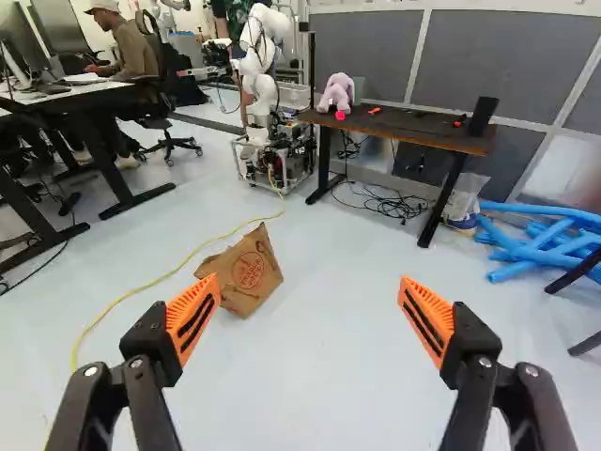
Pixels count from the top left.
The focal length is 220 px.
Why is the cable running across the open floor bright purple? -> It's yellow, not purple.
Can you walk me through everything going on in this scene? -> A gripper with orange-lined fingers reaches over a pale floor, where a crumpled brown paper item lies near a long cable. Behind it are a white robot arm on a wheeled base and a dark-topped table with a plush toy on it. A person in a cap sits at a desk on the left, and blue tubes are piled on the right.
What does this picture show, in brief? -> It shows a robotics workspace seen from a gripper, with a white robot arm, desks, a table and a few things lying on the floor.
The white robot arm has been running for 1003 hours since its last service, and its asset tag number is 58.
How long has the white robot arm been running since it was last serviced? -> It has been running for 1003 hours since its last service.
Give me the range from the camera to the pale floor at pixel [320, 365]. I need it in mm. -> roughly 902 mm
